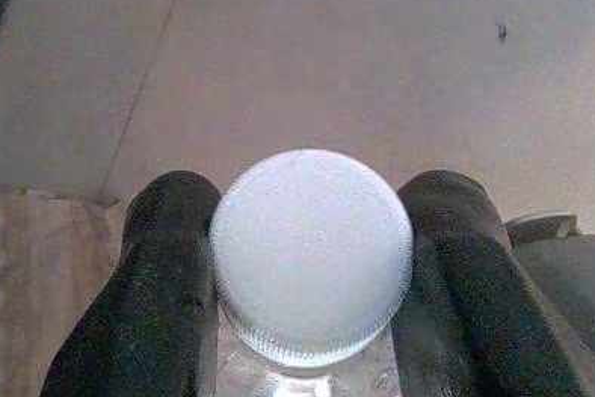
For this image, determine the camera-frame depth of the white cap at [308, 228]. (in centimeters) about 8 centimeters
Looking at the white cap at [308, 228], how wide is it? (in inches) about 1 inch
